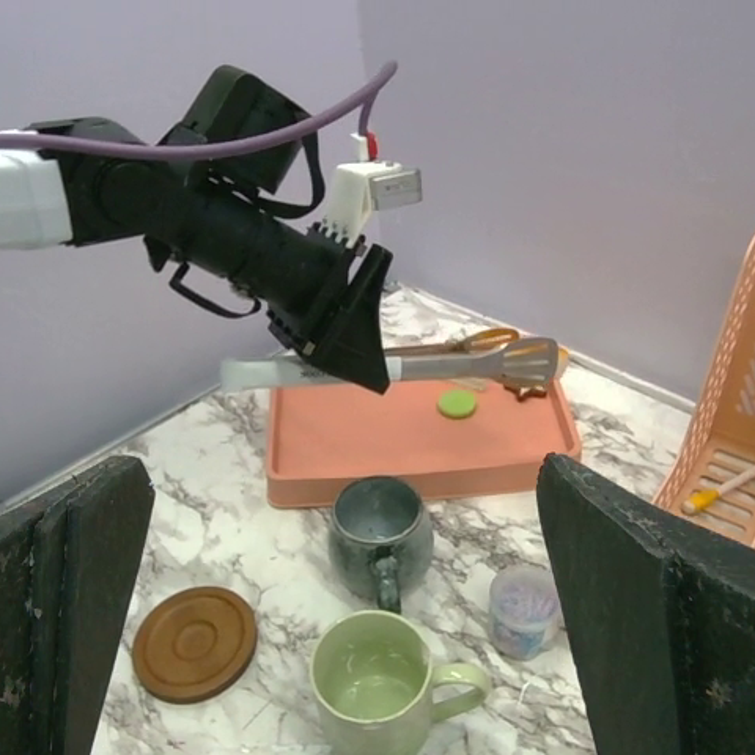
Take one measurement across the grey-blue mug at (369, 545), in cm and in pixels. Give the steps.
True size ≈ 8.9 cm
Edges: (329, 545), (431, 545)
Size in pixels = 431 − 329 = 102 px
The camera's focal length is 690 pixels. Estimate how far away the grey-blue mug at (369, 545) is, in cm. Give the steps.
Distance = focal length × true size ÷ size in pixels = 690 × 8.9 ÷ 102 = 60.2 cm
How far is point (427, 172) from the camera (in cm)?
94.2
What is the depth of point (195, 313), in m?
0.899
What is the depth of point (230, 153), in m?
0.404
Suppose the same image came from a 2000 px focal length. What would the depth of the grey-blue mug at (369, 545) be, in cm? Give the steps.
Distance = focal length × true size ÷ size in pixels = 2000 × 8.9 ÷ 102 = 174.5 cm
